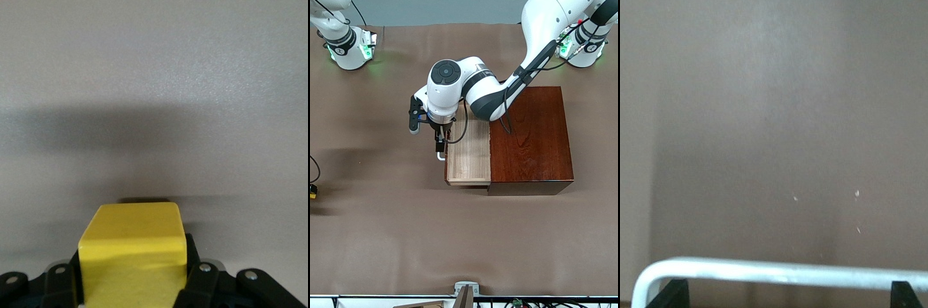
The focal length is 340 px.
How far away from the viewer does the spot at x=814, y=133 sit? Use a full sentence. The distance from the camera to the spot at x=814, y=133 comes out to 30.8 cm.
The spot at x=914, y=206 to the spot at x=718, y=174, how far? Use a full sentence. The real-world distance between the spot at x=914, y=206 and the spot at x=718, y=174 is approximately 17.8 cm.
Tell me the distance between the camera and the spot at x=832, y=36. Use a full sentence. Along the camera's viewing axis, the spot at x=832, y=36 is 30.9 cm out.
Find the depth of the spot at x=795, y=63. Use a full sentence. The estimated depth of the spot at x=795, y=63 from the camera is 31.3 cm.
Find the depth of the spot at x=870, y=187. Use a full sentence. Looking through the camera, the spot at x=870, y=187 is about 29.8 cm away.
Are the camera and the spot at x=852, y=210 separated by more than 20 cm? yes
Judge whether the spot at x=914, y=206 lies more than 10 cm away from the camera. yes
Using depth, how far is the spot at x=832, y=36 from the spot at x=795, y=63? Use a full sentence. As the crow flies, the spot at x=832, y=36 to the spot at x=795, y=63 is 4.1 cm.
